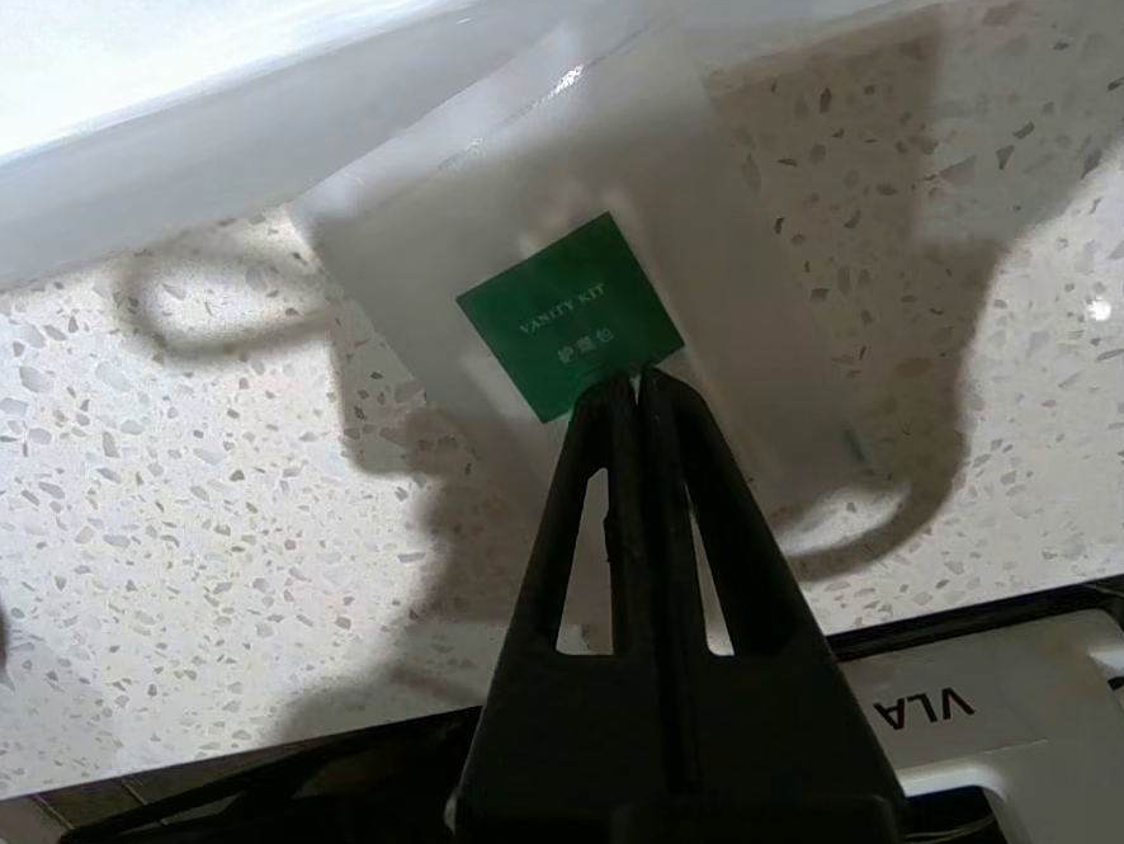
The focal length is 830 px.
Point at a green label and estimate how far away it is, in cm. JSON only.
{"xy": [571, 321], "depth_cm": 14.1}
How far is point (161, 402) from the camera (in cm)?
15.3
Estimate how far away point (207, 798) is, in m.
0.375
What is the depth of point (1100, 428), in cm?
15.9
